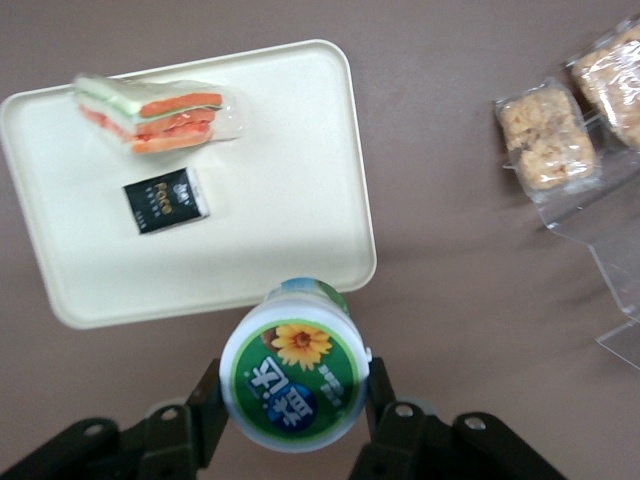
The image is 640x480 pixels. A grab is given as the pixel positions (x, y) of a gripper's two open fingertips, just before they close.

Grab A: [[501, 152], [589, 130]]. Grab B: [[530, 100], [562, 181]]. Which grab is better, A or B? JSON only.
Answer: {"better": "A", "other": "finger_hits_object"}

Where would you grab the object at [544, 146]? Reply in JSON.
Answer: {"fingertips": [[501, 150], [591, 127]]}

